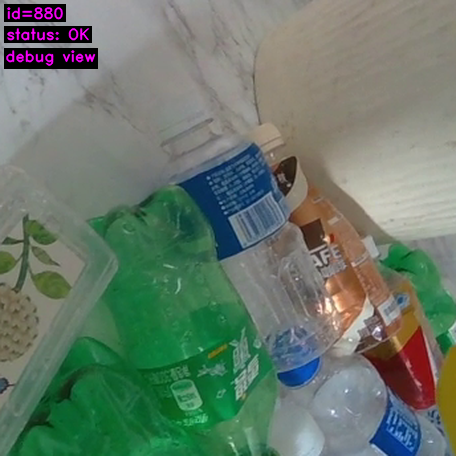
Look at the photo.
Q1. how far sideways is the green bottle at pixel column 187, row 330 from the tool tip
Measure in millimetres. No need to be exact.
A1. 4 to the right

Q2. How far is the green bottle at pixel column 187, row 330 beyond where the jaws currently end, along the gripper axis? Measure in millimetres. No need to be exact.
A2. 95

